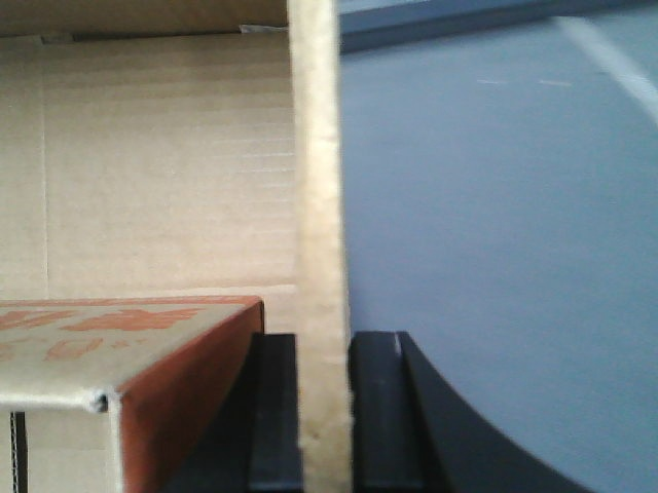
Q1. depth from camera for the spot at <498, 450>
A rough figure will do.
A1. 7 cm

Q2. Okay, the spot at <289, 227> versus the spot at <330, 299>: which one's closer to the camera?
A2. The spot at <330, 299>

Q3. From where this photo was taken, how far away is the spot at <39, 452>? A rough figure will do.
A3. 25 cm

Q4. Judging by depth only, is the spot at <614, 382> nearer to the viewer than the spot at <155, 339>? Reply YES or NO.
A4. NO

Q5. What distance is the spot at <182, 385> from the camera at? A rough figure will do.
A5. 13 cm

